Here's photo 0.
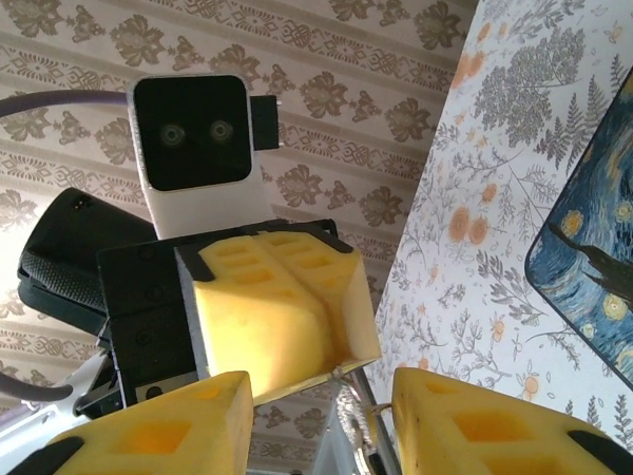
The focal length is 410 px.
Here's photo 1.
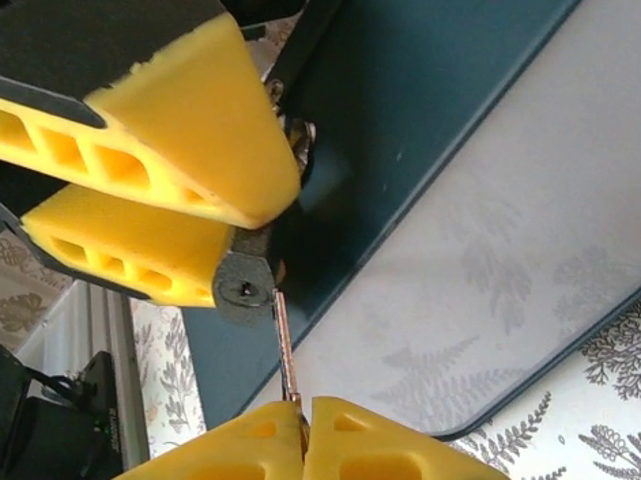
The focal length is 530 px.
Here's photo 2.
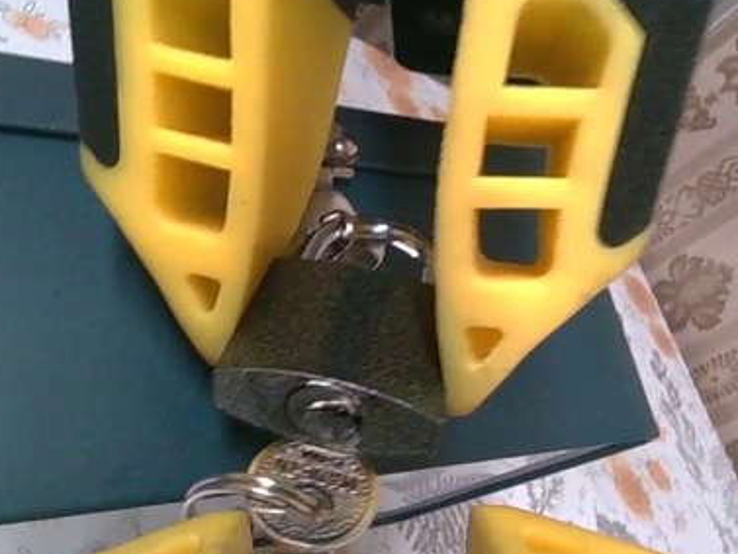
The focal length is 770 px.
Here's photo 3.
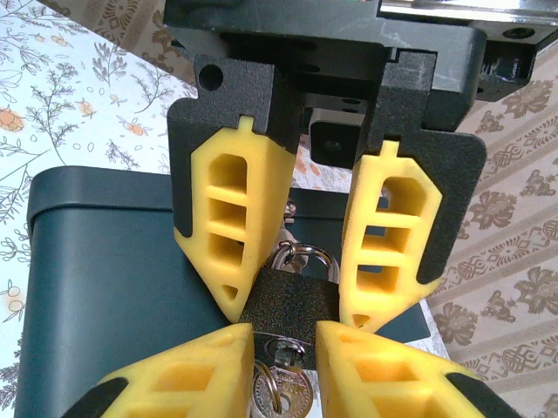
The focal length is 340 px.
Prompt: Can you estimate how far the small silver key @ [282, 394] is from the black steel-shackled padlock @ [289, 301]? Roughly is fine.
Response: Around 0.03 meters, point to point.

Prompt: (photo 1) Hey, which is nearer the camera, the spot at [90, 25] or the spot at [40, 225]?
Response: The spot at [90, 25] is the nearer one.

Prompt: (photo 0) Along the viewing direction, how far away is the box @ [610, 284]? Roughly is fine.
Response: Estimated at 0.17 meters.

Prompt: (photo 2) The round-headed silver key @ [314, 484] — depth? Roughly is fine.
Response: Maybe 0.11 meters.

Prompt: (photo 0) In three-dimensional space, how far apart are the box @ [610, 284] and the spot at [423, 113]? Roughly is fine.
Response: Roughly 0.51 meters in a straight line.

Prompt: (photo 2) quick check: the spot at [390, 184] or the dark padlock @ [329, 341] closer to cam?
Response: Going with the dark padlock @ [329, 341].

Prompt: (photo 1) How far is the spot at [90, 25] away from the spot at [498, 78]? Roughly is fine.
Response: roughly 0.08 meters

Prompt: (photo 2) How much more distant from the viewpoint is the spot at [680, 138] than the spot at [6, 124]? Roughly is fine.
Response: by 0.54 meters

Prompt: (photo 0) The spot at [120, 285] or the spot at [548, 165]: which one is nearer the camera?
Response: The spot at [120, 285] is closer to the camera.

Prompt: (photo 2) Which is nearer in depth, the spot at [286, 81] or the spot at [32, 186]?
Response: The spot at [286, 81], it seems.

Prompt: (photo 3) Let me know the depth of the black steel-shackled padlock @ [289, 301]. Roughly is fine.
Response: 0.10 meters or so.

